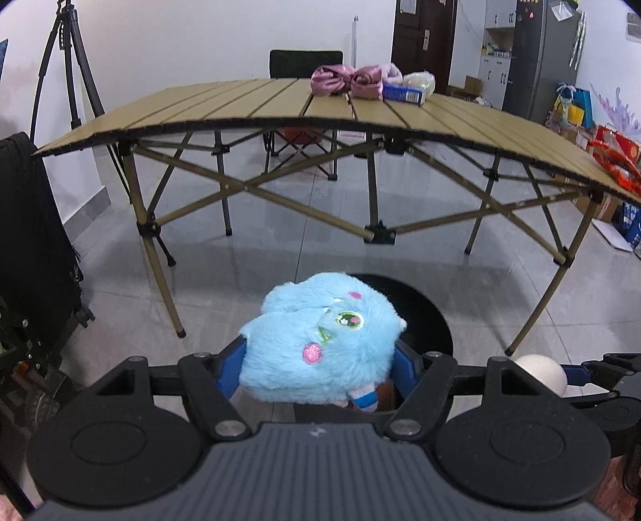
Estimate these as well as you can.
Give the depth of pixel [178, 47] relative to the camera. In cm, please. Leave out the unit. 146.3
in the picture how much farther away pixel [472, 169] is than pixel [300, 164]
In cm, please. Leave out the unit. 125.9
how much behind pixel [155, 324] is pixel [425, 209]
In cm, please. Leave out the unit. 49.9
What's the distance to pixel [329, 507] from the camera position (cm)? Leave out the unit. 3.8
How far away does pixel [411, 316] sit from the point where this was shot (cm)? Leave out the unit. 43.8
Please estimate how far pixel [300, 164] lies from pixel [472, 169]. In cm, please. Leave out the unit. 168.2
